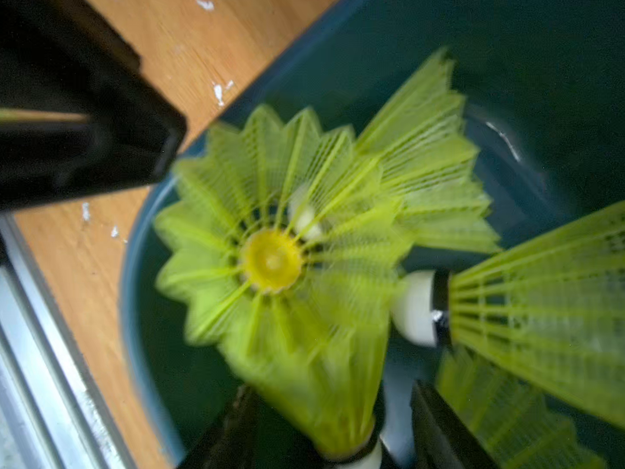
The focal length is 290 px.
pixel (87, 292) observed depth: 18.2 centimetres
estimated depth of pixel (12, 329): 19.5 centimetres
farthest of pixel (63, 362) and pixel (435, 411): pixel (63, 362)
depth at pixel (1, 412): 19.4 centimetres
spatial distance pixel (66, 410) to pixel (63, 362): 2.7 centimetres
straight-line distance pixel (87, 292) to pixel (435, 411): 20.1 centimetres
